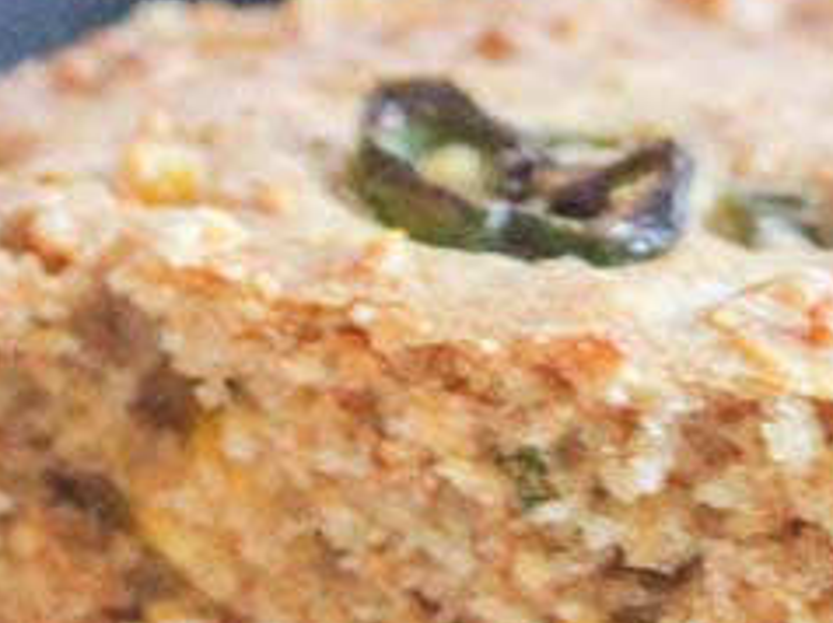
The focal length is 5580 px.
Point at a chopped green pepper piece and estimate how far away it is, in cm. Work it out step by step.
Location: (512, 180)
Edges: (355, 148), (684, 218)
Size in the image = sqrt((684 - 355)**2 + (218 - 148)**2) = 336 px
Physical size ~ 2.4 cm
Distance from the camera = focal length * physical size / size in the image = 5580 * 2.4 / 336 = 39.9 cm
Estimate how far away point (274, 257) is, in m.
0.379
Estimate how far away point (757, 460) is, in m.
0.370
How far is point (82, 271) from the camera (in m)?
0.381
